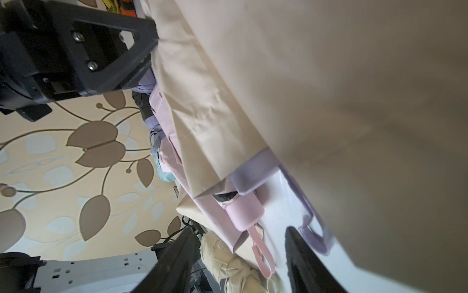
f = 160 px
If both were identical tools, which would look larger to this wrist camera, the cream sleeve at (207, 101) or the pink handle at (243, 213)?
the cream sleeve

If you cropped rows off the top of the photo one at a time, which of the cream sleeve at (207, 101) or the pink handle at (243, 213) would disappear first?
the cream sleeve

